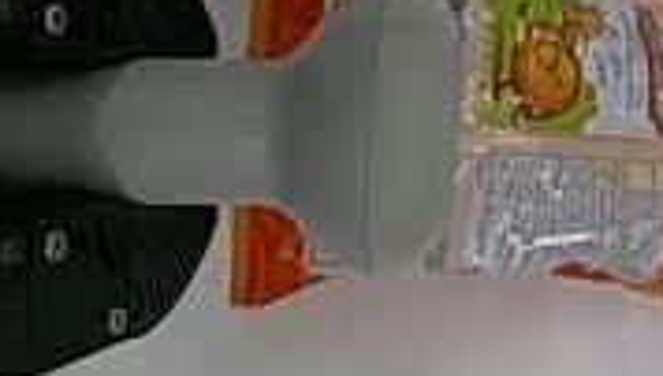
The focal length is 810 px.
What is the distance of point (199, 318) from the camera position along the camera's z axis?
1.122ft

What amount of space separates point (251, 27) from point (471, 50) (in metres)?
0.08

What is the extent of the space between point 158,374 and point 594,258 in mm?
182

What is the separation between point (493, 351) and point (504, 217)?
103 mm

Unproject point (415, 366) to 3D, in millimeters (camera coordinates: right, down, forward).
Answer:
(39, 81, 372)

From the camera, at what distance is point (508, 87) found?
0.29m

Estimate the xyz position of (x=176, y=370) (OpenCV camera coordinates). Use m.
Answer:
(-0.059, 0.072, 0.341)

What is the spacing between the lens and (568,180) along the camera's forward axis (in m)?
0.31

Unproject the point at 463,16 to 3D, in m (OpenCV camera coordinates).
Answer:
(0.048, -0.062, 0.285)

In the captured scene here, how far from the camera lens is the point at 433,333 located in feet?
1.22

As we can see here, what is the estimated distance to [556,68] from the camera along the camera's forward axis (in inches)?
11.75

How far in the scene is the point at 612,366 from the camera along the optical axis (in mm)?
404

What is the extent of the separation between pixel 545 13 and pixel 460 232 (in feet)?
0.29

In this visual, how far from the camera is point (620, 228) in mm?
329

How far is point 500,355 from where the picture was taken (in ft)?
1.26

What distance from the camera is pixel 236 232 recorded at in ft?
1.02
